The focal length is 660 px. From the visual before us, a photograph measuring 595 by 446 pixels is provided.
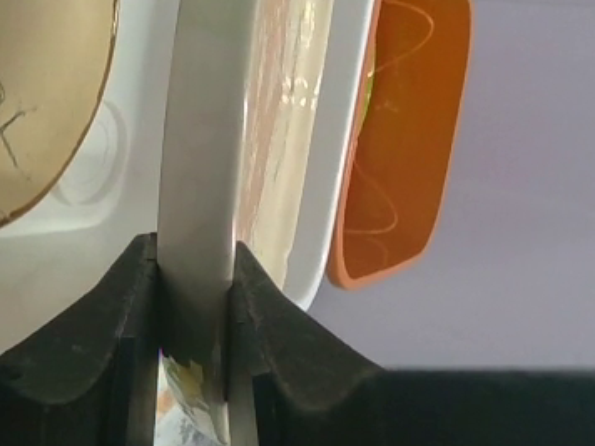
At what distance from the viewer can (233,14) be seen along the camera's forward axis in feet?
0.340

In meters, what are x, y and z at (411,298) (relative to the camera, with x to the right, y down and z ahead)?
(0.150, 0.099, 0.923)

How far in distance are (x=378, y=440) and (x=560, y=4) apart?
90.6cm

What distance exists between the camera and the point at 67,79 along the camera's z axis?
328 millimetres

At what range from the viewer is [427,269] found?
3.000 feet

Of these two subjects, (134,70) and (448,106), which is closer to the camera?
(134,70)

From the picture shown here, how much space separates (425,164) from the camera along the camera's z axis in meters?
0.764

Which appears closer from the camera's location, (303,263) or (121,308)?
(121,308)

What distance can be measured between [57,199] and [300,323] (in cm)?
32.1

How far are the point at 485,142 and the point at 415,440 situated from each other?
35.04 inches

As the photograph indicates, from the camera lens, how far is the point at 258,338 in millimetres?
89

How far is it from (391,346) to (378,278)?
0.405 m

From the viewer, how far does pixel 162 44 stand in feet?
1.392

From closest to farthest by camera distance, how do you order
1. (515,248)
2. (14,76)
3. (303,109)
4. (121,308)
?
(121,308) < (303,109) < (14,76) < (515,248)

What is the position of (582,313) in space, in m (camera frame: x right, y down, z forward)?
(0.338, 0.106, 0.854)

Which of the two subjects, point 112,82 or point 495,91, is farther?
point 495,91

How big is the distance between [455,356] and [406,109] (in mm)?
342

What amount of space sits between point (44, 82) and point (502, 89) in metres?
0.689

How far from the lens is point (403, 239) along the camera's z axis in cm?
72.9

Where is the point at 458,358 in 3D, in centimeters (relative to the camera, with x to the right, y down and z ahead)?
(20.5, 17.3, 90.6)

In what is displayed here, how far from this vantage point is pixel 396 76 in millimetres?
768

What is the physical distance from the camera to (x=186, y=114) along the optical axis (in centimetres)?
10.8

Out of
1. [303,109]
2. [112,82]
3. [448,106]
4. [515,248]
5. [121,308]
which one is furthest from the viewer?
[515,248]
